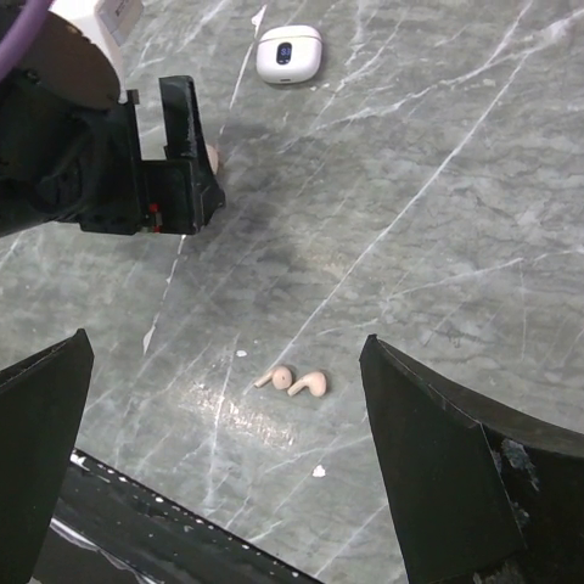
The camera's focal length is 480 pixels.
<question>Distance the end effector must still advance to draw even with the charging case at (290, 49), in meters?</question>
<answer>around 0.313 m</answer>
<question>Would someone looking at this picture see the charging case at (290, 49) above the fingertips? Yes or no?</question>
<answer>yes</answer>
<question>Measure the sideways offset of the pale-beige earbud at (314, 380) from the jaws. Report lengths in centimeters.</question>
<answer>right by 5.9 cm</answer>
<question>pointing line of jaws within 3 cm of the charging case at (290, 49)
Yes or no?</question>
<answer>no</answer>
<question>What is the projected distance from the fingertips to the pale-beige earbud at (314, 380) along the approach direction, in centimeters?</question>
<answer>around 9.5 cm</answer>
